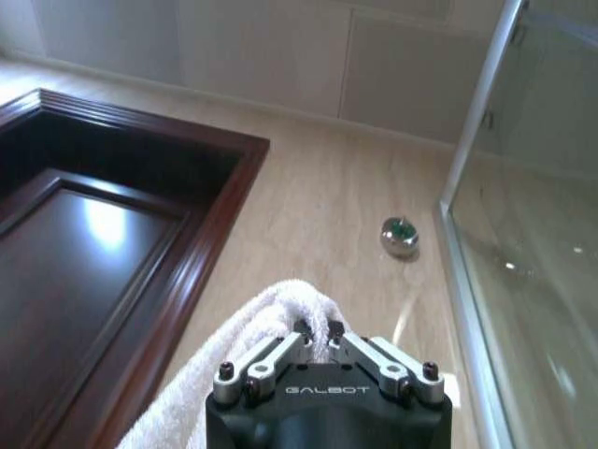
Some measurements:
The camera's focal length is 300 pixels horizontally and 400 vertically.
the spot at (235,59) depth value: 112 cm
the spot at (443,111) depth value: 106 cm
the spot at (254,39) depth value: 108 cm
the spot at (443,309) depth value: 64 cm
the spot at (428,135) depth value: 111 cm
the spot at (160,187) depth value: 101 cm
